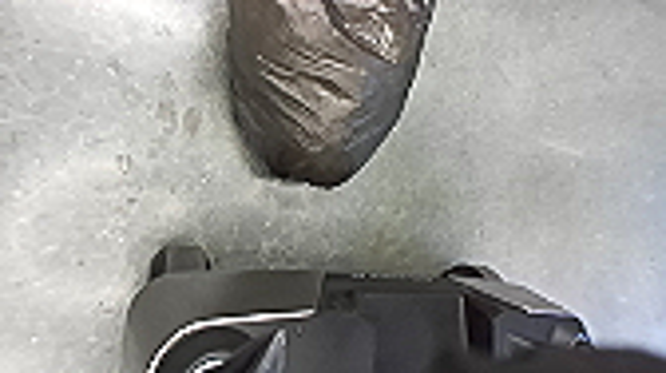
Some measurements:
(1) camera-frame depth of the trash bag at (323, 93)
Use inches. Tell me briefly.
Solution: Estimated at 17.8 in.
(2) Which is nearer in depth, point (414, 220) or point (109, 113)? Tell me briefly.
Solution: Closer: point (109, 113)
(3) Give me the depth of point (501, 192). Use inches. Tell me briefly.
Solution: Looks like 36.2 in.
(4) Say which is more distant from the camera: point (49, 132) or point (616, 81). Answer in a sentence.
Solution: Point (616, 81) is further away.
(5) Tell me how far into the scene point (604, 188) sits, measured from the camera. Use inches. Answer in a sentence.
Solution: I'd say 44.7 in.
